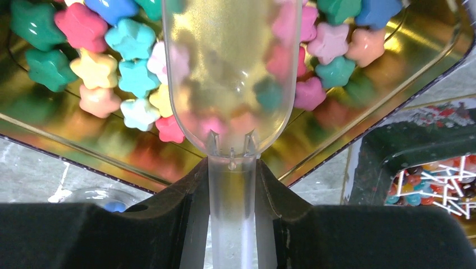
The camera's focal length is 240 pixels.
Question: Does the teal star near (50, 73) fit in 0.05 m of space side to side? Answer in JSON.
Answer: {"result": true}

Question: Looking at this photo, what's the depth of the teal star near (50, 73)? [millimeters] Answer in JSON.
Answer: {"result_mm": 127}

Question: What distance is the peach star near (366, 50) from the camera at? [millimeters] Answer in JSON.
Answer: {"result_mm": 142}

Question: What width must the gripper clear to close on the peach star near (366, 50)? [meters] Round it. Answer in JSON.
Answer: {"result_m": 0.02}

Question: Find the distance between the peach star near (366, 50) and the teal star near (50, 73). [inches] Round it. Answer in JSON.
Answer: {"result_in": 7}

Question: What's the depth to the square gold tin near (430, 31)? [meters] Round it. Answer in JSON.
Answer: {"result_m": 0.12}

